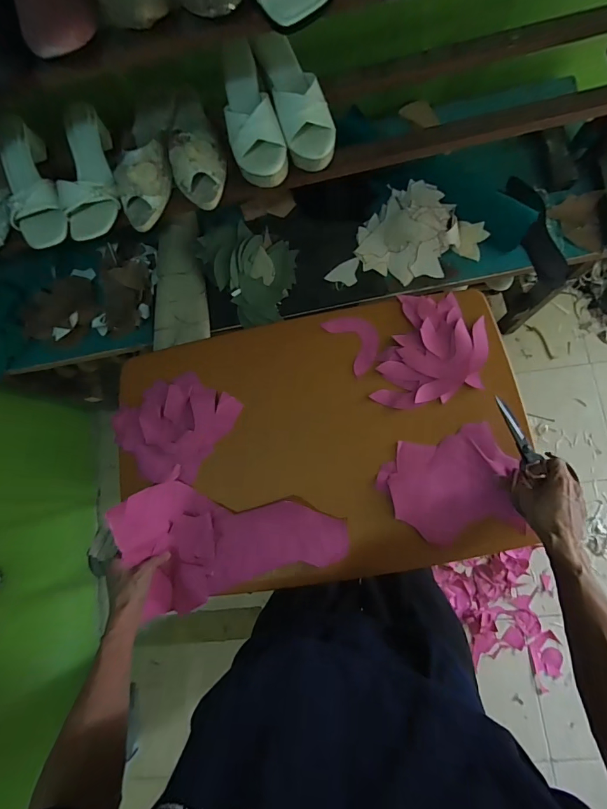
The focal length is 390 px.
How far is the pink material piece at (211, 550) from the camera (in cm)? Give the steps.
Opposite edges: (144, 608), (348, 541)
Real size ~ 36.2 cm
Size in the image = sqrt((348 - 144)**2 + (608 - 541)**2) = 215 px
Depth = focal length * real size / size in the image = 390 * 36.2 / 215 = 65.7 cm
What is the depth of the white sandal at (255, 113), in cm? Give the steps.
Opposite edges: (226, 44), (274, 187)
Real size ~ 23.9 cm
Size in the image = sqrt((274 - 226)**2 + (187 - 44)**2) = 151 px
Depth = focal length * real size / size in the image = 390 * 23.9 / 151 = 61.7 cm
